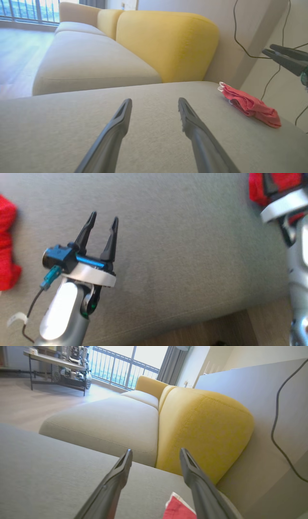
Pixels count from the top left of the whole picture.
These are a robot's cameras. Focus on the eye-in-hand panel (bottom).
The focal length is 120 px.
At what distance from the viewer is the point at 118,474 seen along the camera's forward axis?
0.080 meters

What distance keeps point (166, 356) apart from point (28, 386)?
2.954 m

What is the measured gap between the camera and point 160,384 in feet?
8.256

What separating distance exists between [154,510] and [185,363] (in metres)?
3.248

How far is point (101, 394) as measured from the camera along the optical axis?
260.7cm

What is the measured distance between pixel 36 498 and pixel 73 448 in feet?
0.631

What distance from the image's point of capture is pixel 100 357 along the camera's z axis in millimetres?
3309

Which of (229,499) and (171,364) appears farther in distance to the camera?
(171,364)

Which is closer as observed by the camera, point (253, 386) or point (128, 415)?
point (253, 386)

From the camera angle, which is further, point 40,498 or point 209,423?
point 209,423

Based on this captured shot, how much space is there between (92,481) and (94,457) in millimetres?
102

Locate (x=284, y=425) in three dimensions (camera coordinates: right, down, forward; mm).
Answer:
(427, -55, 369)

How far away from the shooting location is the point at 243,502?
0.417 meters

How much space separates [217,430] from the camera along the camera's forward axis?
446 mm

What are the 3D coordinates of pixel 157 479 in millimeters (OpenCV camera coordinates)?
(9, 117, 371)

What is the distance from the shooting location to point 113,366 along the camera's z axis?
3385 mm

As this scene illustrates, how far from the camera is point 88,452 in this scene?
0.385m

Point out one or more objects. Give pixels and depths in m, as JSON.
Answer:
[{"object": "garment", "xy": [178, 509], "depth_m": 0.232}]
